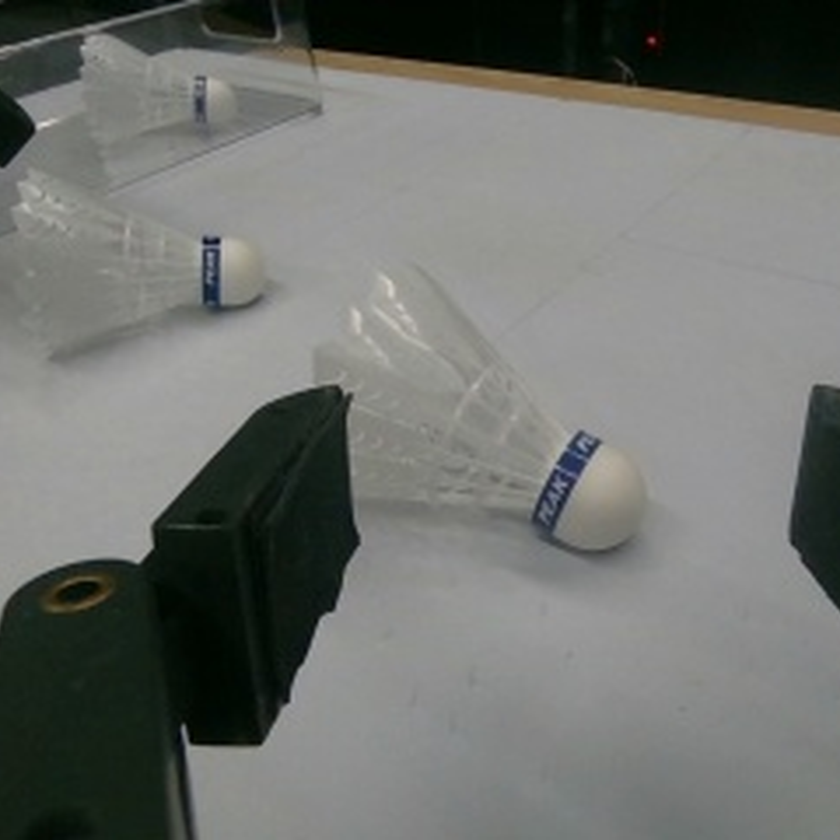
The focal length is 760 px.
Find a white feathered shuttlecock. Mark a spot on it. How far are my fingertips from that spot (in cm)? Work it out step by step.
Where the fingertips would meet: pixel (573, 464), depth ≈ 11.2 cm
White feathered shuttlecock: pixel (141, 96), depth ≈ 37.7 cm
Ahead = object depth - fingertip depth = 37.7 - 11.2 = 26.5 cm
Right of the fingertips ≈ -19.4 cm
Down from the fingertips ≈ -16.8 cm
Distance = √(ahead² + right² + down²) = √(26.5² + (-19.4)² + (-16.8)²) = 36.9 cm
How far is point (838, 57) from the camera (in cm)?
148.3
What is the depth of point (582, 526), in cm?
17.3
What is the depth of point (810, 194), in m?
0.332
